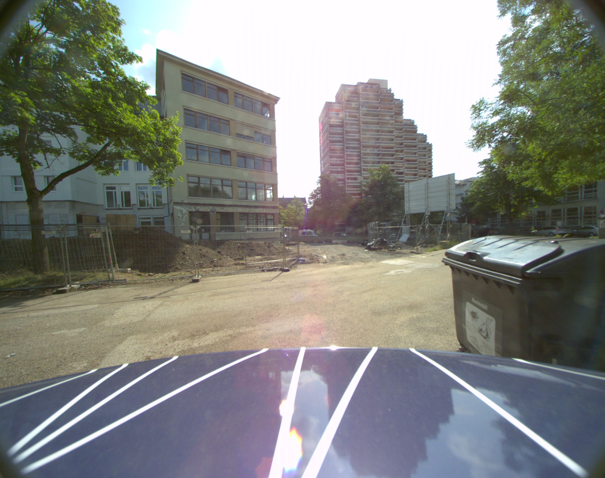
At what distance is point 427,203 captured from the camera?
72.5 feet

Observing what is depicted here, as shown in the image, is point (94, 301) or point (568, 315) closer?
point (568, 315)

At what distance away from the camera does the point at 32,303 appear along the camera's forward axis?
5.64 m

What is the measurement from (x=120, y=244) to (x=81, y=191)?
76.0ft

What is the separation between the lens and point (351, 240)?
31000 mm

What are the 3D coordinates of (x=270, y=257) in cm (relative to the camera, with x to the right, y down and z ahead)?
(-245, 121, 1555)

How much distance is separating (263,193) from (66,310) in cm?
3074

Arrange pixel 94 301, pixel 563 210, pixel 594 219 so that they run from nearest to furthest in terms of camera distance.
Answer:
1. pixel 94 301
2. pixel 563 210
3. pixel 594 219

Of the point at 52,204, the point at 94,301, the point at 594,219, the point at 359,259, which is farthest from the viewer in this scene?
the point at 594,219

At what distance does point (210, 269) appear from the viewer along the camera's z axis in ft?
33.8

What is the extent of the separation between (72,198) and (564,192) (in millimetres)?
38255

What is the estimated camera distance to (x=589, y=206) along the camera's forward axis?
3096cm

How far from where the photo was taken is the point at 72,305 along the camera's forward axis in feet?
18.0

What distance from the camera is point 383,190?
95.7 ft

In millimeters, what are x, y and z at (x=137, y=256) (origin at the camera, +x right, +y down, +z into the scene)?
(-7684, 708, 9817)

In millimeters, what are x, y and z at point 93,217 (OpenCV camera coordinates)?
(-26335, -3024, 26578)

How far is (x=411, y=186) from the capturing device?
23322 mm

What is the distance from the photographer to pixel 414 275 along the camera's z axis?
28.1ft

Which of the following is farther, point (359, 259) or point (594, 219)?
point (594, 219)

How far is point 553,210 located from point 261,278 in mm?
42108

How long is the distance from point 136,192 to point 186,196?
9.38m

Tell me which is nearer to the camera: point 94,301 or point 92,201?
point 94,301

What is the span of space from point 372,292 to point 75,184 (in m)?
33.8
